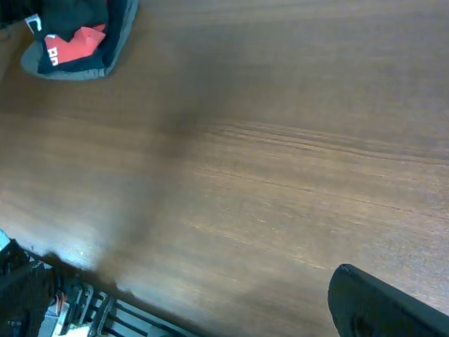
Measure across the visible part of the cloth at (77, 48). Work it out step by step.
True span ≈ 5.6 cm
Edge pixels: (74, 34), (80, 57)
Apparent span = sqrt((80 - 74)^2 + (57 - 34)^2) = 24 px
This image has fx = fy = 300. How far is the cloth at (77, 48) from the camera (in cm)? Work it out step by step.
Depth = focal length * true span / apparent span = 300 * 5.6 / 24 = 70.0 cm
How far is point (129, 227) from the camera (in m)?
0.578
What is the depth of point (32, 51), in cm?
87.3
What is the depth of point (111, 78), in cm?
75.6
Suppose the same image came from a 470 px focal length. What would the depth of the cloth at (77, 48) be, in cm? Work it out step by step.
Depth = focal length * true span / apparent span = 470 * 5.6 / 24 = 109.7 cm
